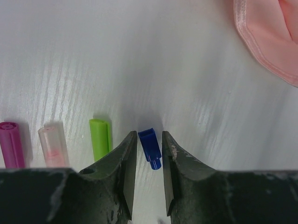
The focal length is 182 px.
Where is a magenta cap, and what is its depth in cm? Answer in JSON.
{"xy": [11, 144], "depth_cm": 12.5}
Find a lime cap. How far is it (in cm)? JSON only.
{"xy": [100, 138], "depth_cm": 13.7}
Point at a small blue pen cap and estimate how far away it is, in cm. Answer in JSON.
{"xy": [150, 145], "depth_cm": 14.6}
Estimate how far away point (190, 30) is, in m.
0.136
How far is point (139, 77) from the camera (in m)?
0.138
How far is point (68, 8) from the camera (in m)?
0.117
